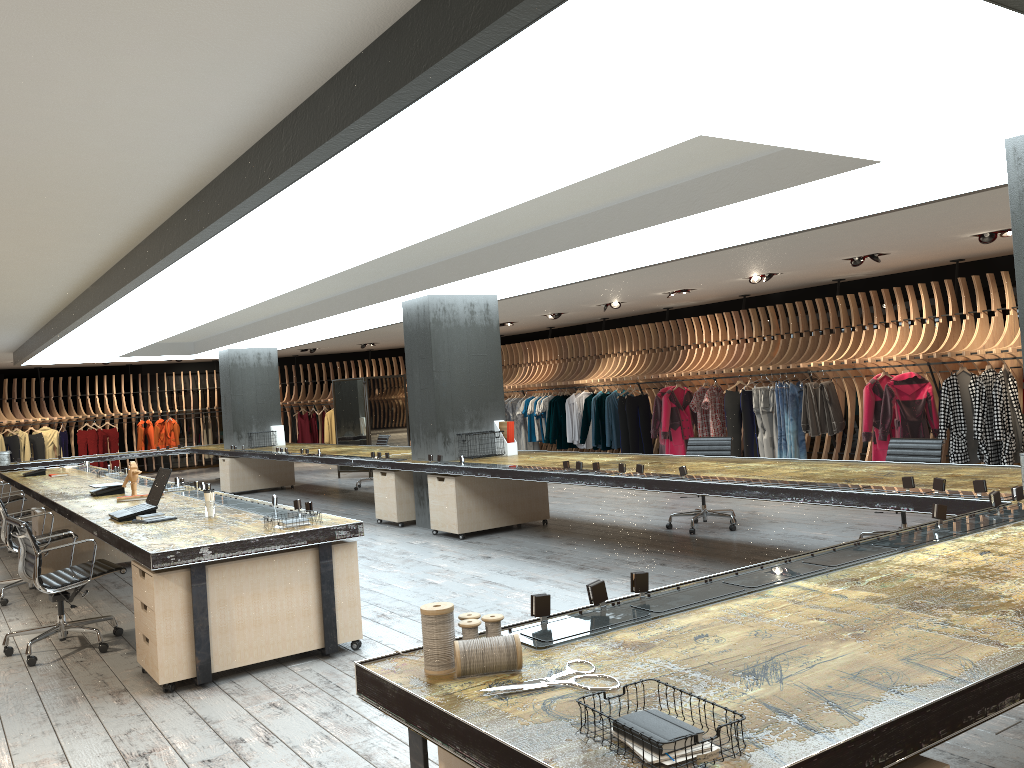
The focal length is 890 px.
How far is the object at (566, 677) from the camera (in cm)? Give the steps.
Edge pixels: (482, 689), (620, 684)
Actual size ≈ 33.3 cm
Size in the image = √((620 − 482)² + (689 − 684)²) = 138 px
Distance = focal length × actual size / size in the image = 890 × 33.3 / 138 = 214.8 cm
